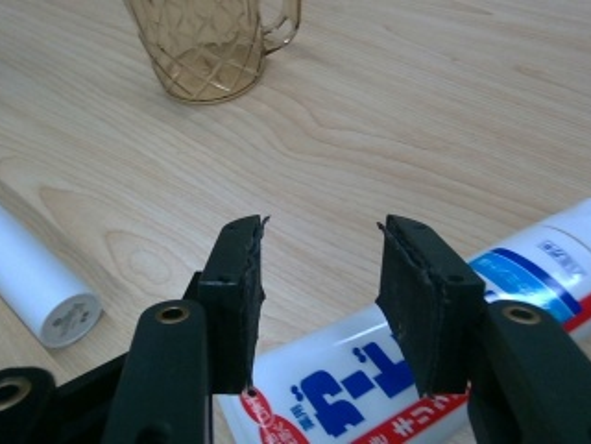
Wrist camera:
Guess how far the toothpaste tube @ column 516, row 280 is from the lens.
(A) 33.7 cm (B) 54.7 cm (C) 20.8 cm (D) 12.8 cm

D

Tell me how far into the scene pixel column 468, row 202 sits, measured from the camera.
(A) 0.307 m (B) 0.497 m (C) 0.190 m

C

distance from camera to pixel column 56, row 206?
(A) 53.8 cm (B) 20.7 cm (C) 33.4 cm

B

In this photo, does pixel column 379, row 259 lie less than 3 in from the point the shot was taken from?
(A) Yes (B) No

B

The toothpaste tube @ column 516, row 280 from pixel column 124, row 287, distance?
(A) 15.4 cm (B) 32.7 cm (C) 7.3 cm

A

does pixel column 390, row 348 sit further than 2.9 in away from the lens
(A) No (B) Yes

B

